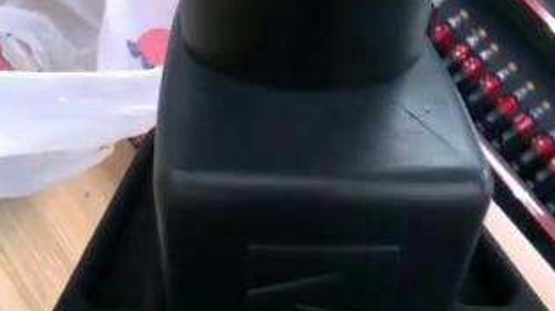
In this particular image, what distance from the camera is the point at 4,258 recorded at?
23.2 centimetres

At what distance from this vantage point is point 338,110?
0.212 feet

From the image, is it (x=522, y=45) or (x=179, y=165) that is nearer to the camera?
(x=179, y=165)

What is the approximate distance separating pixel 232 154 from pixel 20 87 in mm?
151

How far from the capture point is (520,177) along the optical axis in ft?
5.929

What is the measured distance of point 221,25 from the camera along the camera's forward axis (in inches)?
2.55

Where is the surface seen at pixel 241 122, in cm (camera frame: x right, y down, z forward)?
(-0.4, -0.3, 6.2)

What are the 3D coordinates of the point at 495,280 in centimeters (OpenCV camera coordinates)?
(3.2, 1.9, 8.8)

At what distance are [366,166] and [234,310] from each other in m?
0.023

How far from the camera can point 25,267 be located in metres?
0.240

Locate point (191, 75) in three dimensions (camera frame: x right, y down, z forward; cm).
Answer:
(-1.0, -0.9, 6.8)

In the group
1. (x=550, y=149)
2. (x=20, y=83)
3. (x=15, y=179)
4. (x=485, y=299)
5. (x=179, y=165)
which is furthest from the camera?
(x=550, y=149)

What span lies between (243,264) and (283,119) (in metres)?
0.016

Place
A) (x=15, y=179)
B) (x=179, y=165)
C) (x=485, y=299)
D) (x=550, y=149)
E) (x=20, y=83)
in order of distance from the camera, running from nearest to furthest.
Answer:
(x=179, y=165) → (x=485, y=299) → (x=20, y=83) → (x=15, y=179) → (x=550, y=149)

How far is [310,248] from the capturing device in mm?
61

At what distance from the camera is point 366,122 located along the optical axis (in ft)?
0.208

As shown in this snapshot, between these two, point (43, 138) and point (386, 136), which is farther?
point (43, 138)

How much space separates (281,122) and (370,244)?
0.016 meters

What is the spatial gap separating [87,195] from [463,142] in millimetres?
299

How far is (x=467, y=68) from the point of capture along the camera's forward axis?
1875 millimetres

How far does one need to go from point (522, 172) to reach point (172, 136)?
6.231 feet

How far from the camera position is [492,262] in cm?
9.1

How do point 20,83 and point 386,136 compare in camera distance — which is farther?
point 20,83
